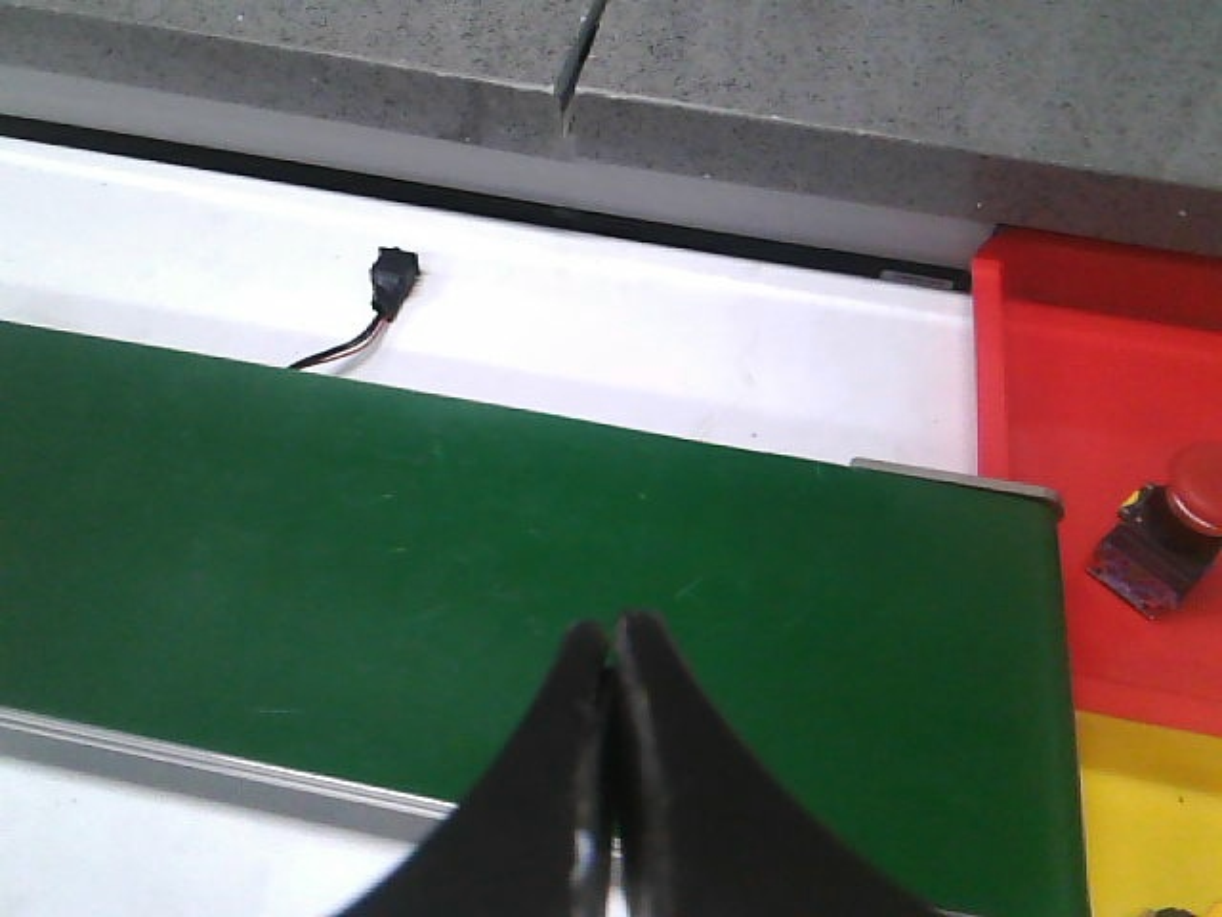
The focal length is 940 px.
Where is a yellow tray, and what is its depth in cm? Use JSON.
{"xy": [1152, 778], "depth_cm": 35.9}
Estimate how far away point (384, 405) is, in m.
0.37
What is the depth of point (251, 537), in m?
0.33
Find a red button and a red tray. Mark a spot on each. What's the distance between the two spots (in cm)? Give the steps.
Red button: pixel (1194, 488), depth ~ 35.1 cm
Red tray: pixel (1096, 335), depth ~ 49.2 cm
Gap in the image plane ~ 8.1 cm
Depth gap = 49.2 - 35.1 = 14.1 cm
Total distance = sqrt(gap in the image plane**2 + depth gap**2) = sqrt(8.1**2 + 14.1**2) = 16.3 cm
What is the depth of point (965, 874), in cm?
27.9
